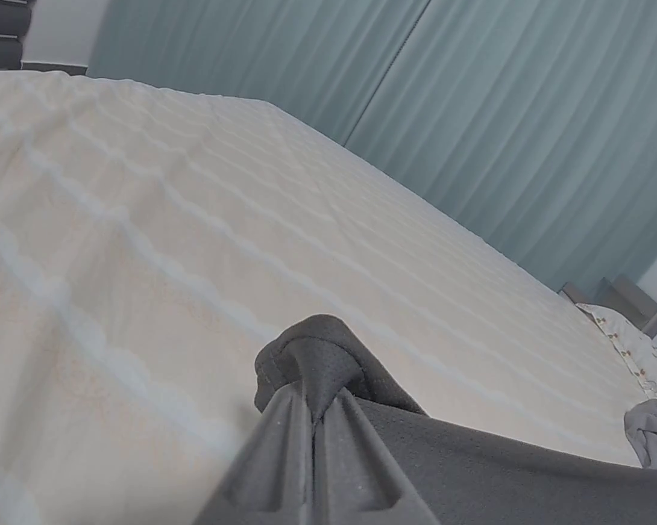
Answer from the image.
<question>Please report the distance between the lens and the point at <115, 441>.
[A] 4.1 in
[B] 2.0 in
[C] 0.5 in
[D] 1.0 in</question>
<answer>[A]</answer>
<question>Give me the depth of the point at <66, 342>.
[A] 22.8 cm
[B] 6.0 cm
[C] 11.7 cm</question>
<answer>[C]</answer>
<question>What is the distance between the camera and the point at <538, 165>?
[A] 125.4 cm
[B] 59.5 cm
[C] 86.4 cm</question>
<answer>[A]</answer>
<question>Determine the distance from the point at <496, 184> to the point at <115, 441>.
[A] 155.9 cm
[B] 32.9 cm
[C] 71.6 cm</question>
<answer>[A]</answer>
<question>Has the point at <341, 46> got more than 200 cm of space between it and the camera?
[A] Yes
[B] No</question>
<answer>[B]</answer>
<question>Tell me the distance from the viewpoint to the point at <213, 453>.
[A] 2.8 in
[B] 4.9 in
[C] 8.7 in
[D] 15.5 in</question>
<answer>[B]</answer>
